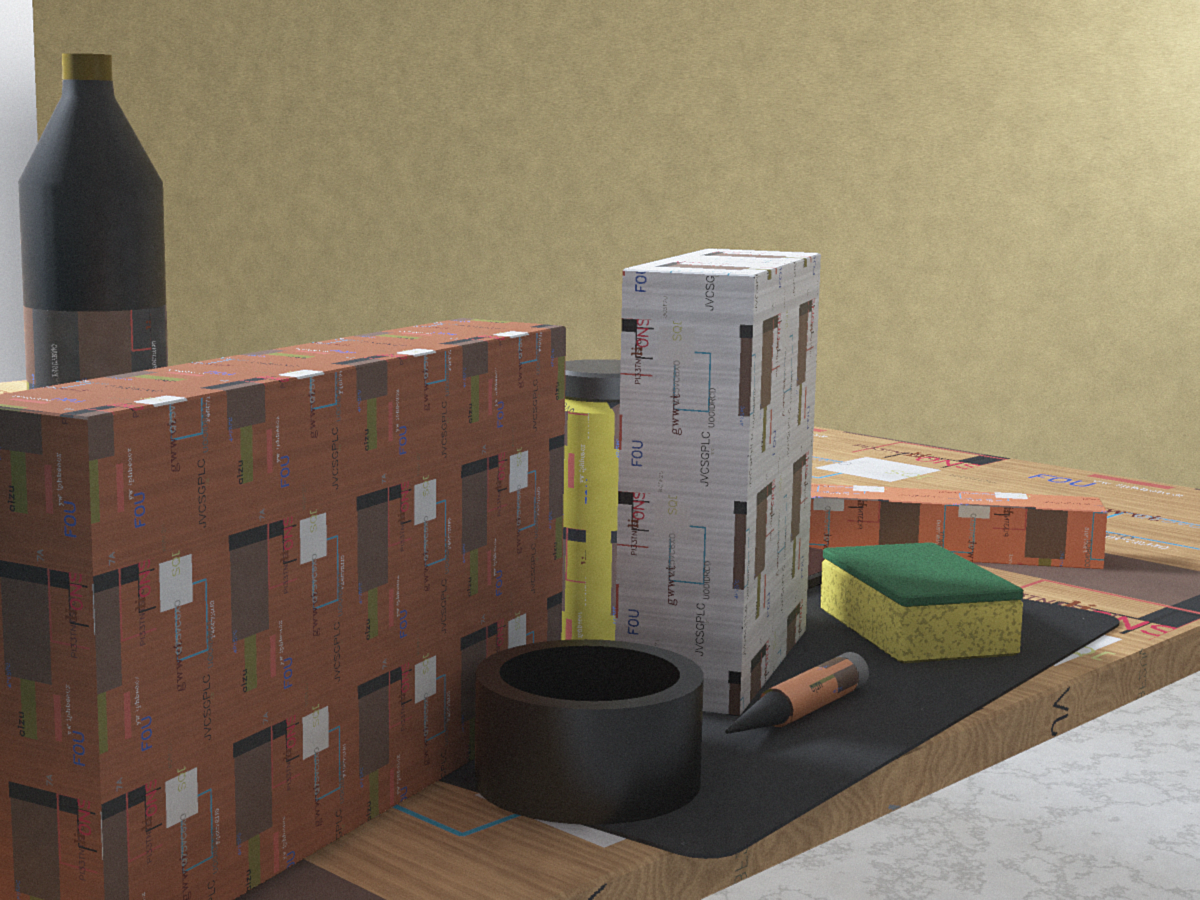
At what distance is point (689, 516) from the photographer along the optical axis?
2.699 feet

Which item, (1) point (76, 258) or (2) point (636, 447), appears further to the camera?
(1) point (76, 258)

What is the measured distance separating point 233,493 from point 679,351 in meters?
0.270

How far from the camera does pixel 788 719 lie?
81.4 centimetres

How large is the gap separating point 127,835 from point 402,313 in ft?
15.927

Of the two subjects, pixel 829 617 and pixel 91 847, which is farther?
pixel 829 617

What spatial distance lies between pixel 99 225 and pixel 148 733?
0.571m

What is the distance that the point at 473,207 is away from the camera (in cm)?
517.1

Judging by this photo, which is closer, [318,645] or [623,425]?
[318,645]

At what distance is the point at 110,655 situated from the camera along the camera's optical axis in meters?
0.558

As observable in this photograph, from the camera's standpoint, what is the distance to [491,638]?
771 mm

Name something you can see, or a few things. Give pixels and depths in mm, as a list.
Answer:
- box (717, 461): 814 mm

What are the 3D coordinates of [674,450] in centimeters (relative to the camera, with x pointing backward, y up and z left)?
(-82.0, 0.0, -3.5)

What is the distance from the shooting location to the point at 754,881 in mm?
2364

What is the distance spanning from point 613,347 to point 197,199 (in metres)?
1.675

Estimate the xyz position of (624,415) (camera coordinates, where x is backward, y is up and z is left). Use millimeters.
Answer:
(-824, 16, -11)

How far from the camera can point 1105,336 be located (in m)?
4.194

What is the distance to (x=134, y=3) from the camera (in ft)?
19.089
